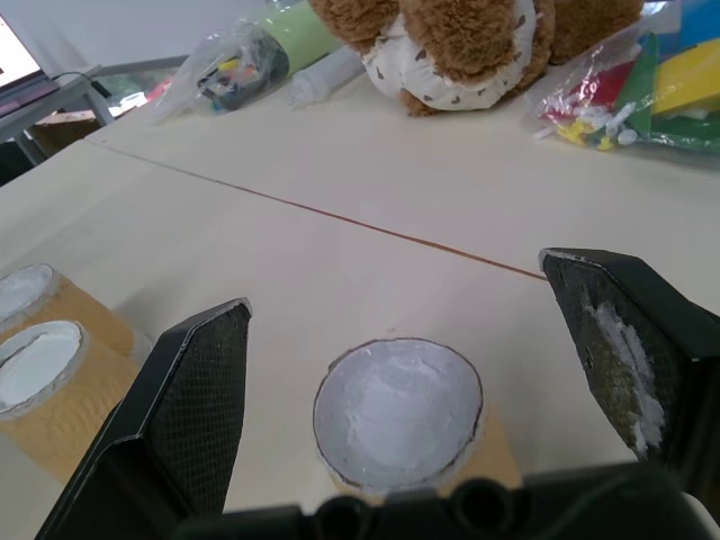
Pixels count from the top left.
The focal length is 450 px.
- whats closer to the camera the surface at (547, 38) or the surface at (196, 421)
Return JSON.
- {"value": "surface at (196, 421)"}
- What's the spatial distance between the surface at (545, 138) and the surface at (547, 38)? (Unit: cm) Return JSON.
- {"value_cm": 7.1}
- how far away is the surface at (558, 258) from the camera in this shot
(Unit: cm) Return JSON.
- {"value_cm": 9.1}
